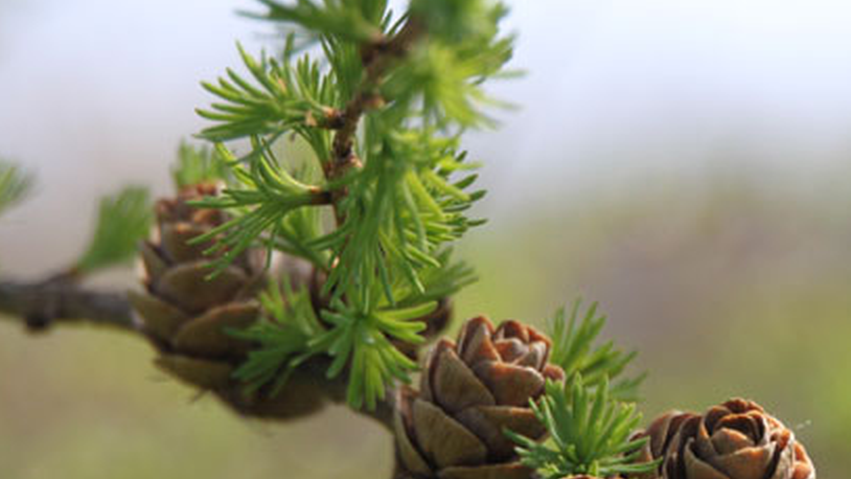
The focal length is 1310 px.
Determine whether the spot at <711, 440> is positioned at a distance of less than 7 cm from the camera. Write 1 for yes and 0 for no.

0

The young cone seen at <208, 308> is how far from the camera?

The young cone seen at <208, 308> lies at roughly 13.7 cm from the camera.

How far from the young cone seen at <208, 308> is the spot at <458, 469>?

The direct distance between the spot at <458, 469> and the young cone seen at <208, 308> works out to 3.2 cm.

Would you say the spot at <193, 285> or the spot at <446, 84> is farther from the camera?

Between the spot at <193, 285> and the spot at <446, 84>, the more distant from the lens is the spot at <193, 285>.

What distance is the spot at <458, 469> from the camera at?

Relative to the camera, the spot at <458, 469> sits at a depth of 12.3 cm.

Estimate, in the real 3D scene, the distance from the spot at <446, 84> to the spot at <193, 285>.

Between the spot at <446, 84> and the spot at <193, 285>, the distance is 4.3 cm.

